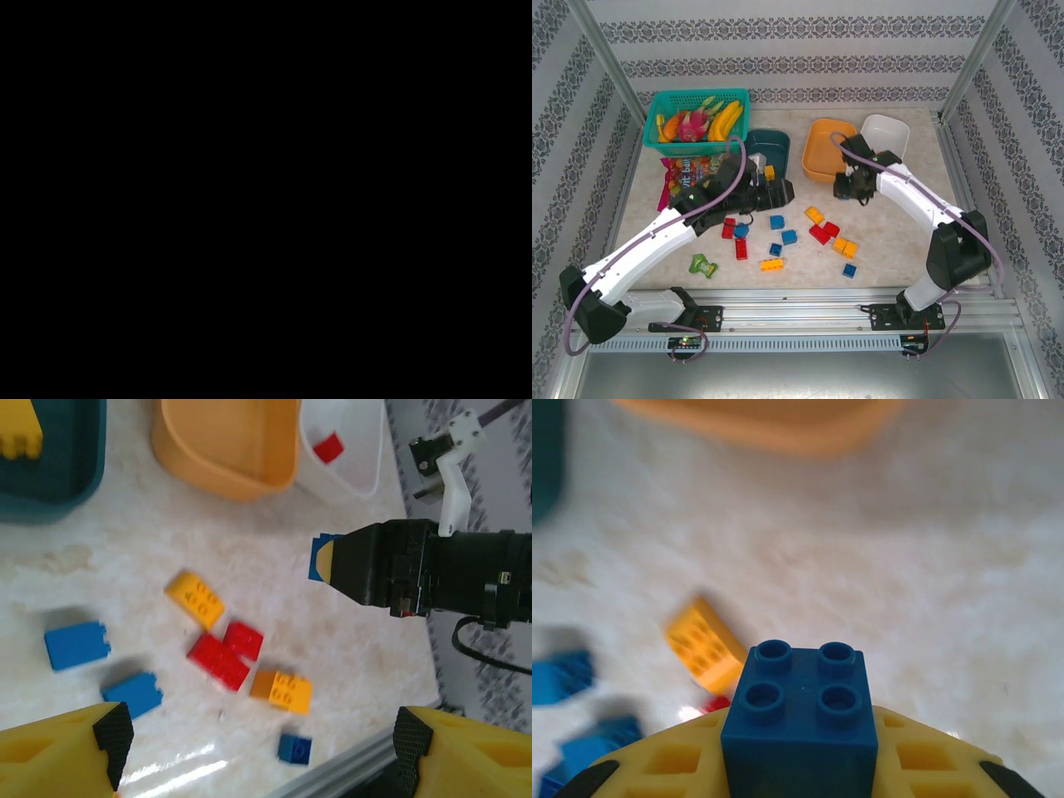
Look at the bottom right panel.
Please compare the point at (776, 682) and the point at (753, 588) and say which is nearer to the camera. the point at (776, 682)
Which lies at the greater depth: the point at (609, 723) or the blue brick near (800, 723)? the point at (609, 723)
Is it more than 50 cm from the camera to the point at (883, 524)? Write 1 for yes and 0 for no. 0
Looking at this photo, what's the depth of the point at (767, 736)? about 6.1 cm
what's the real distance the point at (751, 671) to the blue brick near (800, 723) about 2.1 cm
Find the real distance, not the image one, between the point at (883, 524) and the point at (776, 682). about 14.8 cm
